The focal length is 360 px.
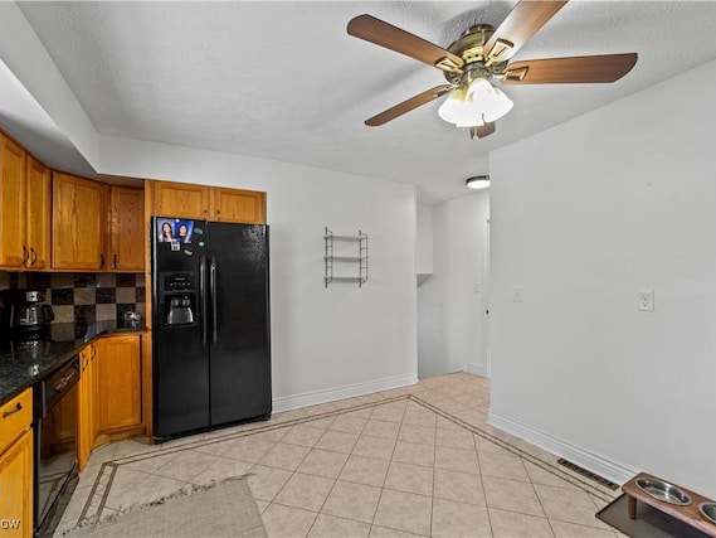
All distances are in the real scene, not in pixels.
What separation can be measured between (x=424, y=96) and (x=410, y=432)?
2426mm

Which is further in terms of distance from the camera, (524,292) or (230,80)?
(524,292)

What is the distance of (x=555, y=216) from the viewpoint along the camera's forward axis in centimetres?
264

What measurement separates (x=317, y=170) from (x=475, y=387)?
2871mm

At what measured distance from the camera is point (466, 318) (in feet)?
15.6

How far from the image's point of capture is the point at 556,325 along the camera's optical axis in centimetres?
263

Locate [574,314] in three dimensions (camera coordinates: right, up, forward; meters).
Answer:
(1.48, -0.31, 2.52)

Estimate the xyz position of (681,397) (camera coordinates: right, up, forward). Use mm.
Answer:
(1749, -696, 2005)

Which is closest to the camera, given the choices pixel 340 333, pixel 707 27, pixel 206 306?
pixel 707 27

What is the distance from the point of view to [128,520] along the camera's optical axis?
6.11ft

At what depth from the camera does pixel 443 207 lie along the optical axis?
501 cm

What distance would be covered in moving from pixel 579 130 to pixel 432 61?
5.11 feet

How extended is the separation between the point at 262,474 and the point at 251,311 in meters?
1.21

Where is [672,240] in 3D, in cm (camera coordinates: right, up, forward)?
(174, 16, 205)

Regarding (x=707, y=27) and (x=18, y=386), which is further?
(x=707, y=27)

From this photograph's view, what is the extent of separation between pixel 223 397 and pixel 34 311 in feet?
4.59

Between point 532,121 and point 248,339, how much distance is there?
8.82ft

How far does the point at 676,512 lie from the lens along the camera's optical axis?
171 centimetres

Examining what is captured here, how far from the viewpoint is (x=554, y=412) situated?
2637 mm

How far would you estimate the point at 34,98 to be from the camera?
63.4 inches

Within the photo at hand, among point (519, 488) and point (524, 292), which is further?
point (524, 292)

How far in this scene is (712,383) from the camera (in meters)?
1.89

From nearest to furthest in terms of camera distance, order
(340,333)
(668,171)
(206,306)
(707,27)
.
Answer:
1. (707,27)
2. (668,171)
3. (206,306)
4. (340,333)
